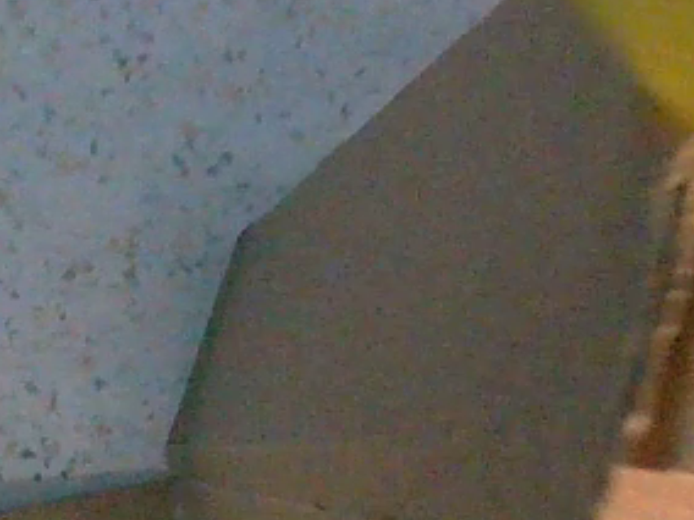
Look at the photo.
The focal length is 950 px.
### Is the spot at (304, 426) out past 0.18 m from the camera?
no

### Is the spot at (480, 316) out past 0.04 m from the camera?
yes

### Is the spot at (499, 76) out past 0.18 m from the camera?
no

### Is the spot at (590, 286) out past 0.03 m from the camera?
yes

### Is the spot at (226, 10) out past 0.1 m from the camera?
yes

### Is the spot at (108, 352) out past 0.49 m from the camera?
no

